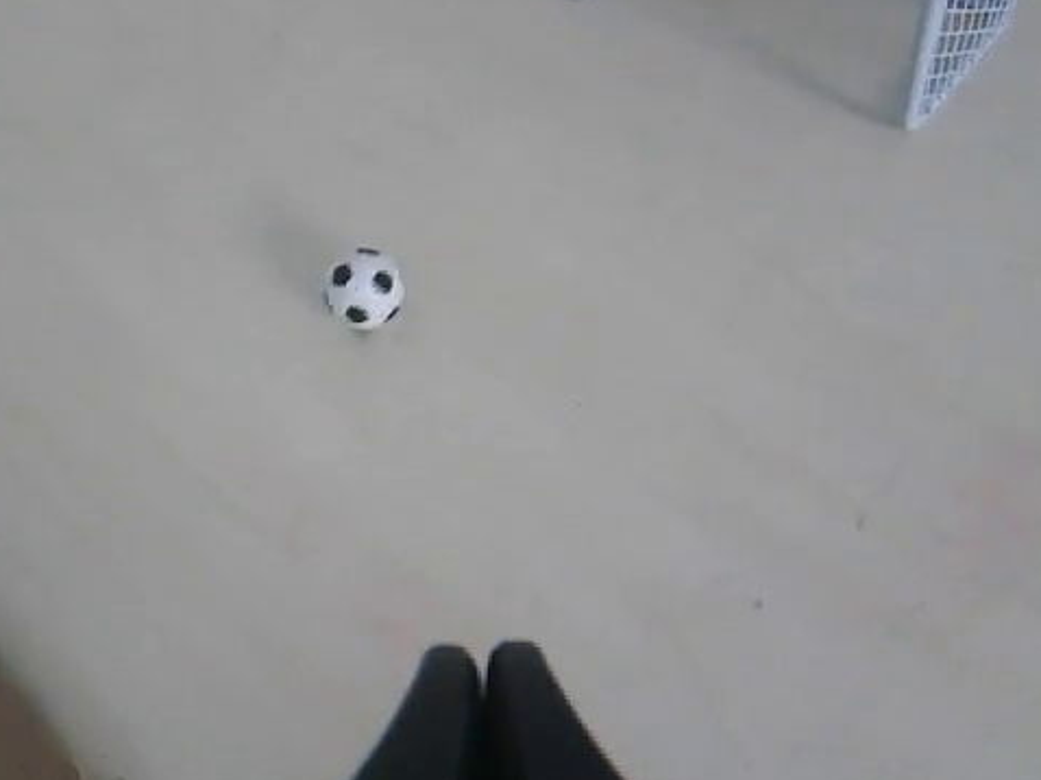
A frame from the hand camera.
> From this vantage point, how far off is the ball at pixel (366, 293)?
Close to 466 millimetres.
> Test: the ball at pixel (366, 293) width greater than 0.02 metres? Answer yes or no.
yes
